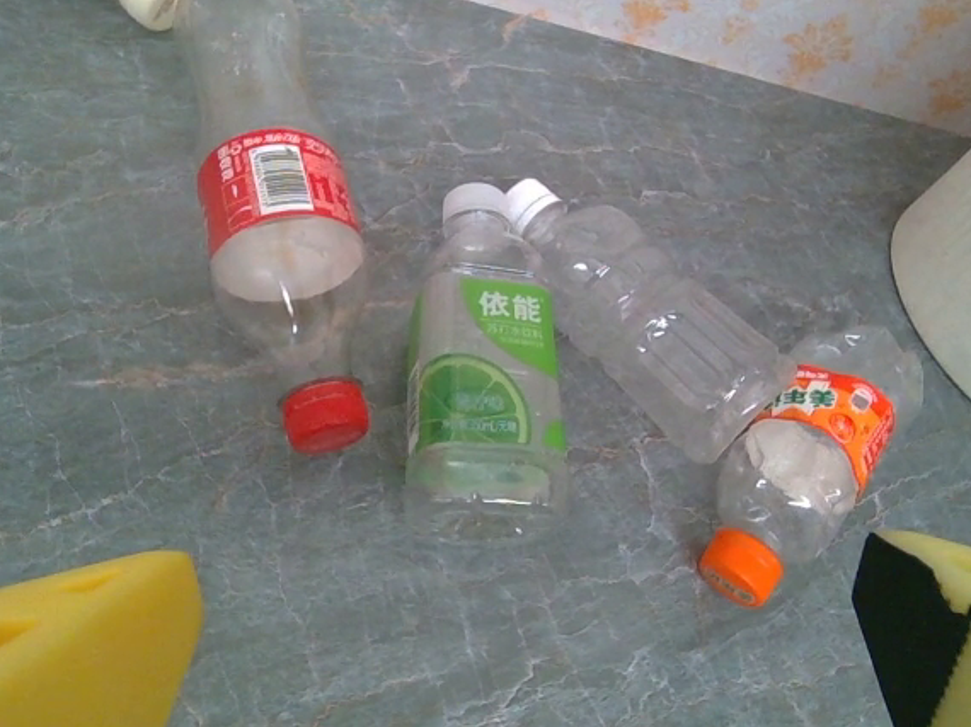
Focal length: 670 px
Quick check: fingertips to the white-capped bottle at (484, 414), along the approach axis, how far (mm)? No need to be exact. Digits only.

136

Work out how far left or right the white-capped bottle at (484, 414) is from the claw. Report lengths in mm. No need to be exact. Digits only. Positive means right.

-15

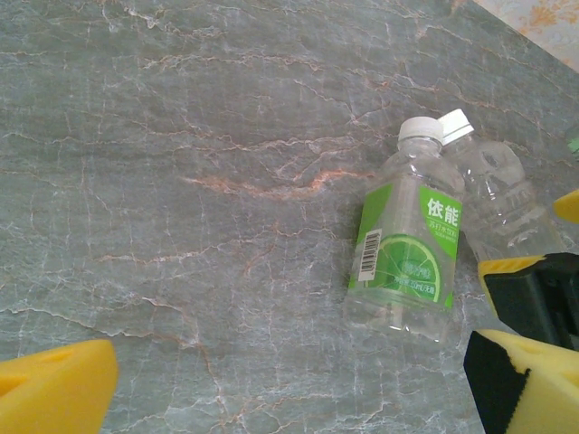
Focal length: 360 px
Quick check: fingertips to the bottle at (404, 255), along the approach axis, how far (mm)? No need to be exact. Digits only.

115

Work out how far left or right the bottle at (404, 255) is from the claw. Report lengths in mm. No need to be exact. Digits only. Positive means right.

69

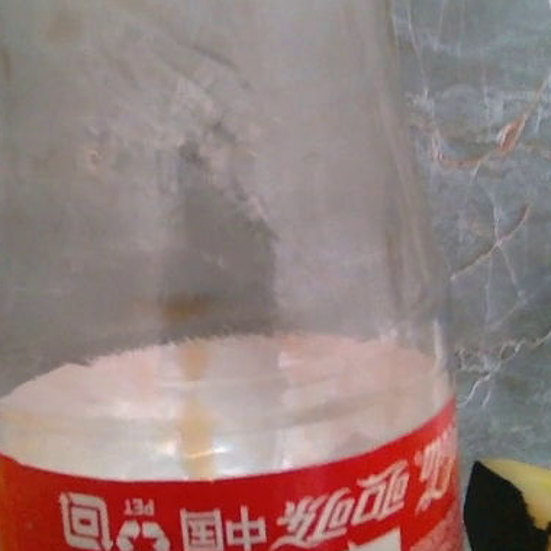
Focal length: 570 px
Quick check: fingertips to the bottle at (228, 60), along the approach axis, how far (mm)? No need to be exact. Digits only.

48

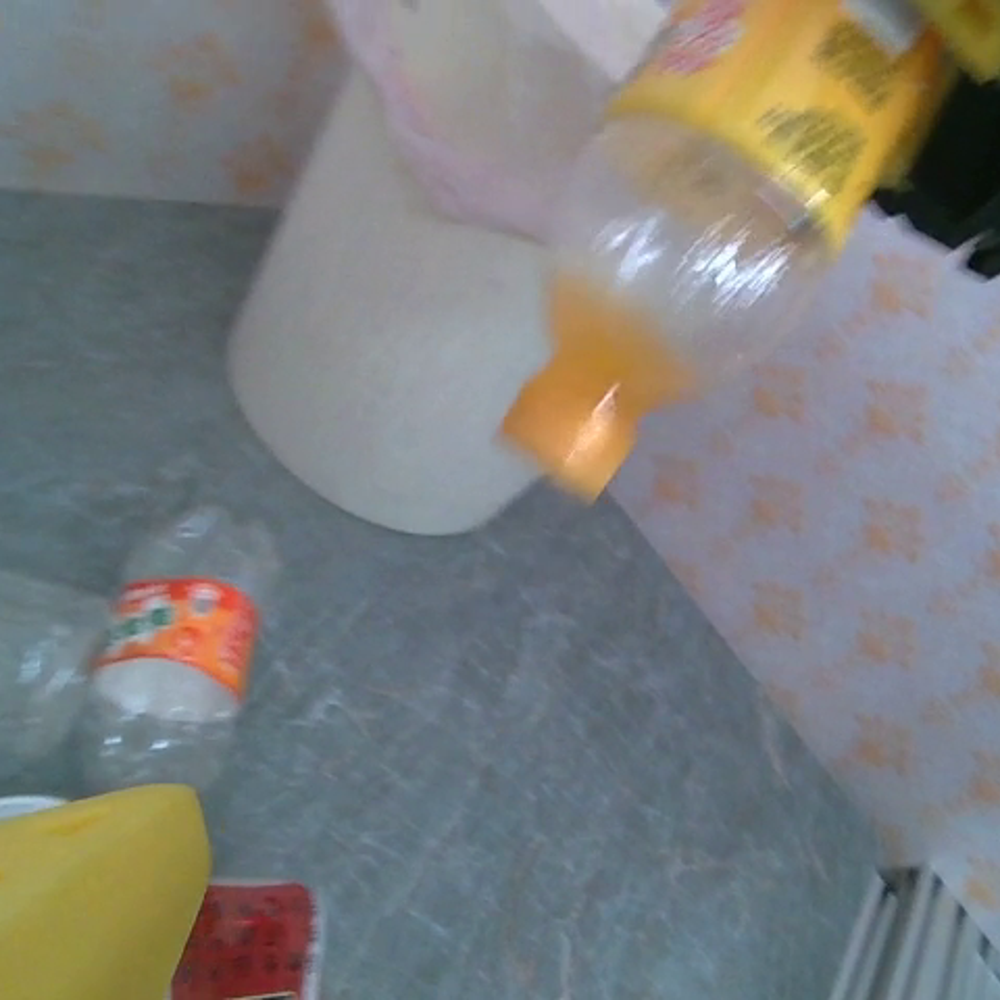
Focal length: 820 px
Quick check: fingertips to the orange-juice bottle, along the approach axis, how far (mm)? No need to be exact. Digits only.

109

